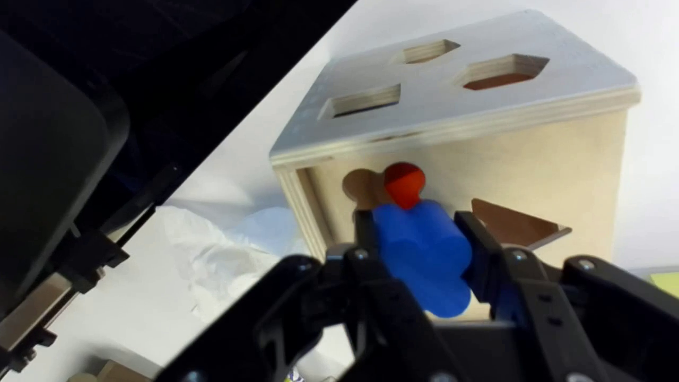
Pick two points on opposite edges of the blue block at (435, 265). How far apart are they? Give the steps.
Physical size ≈ 5.0 cm
Opposite edges: (389, 204), (467, 306)
Size in pixels = √((467 - 389)² + (306 - 204)²) = 128 px
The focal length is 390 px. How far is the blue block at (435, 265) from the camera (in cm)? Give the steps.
Distance = focal length × physical size / size in pixels = 390 × 5.0 / 128 = 15.2 cm
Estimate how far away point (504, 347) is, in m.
0.09
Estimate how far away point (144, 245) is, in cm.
42.5
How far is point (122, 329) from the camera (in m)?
0.52
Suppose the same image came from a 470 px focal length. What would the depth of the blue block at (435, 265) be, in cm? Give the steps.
Distance = focal length × physical size / size in pixels = 470 × 5.0 / 128 = 18.4 cm
